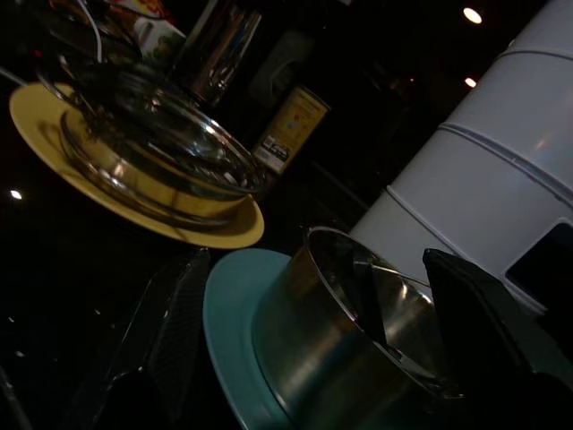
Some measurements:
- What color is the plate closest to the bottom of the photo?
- Teal
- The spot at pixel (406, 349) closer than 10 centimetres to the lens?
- no
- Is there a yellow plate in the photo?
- Yes, there is a yellow plate at the upper left.
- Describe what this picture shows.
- In a dimly lit scene, two black gripper fingers are near an open metal pot on a teal plate, with a shiny round container on a yellow plate behind it and a large white ribbed object on the right.
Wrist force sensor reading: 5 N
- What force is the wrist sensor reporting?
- 5 N
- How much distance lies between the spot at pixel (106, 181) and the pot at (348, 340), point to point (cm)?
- around 18.6 centimetres
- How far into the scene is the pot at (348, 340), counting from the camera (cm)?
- around 18.0 centimetres
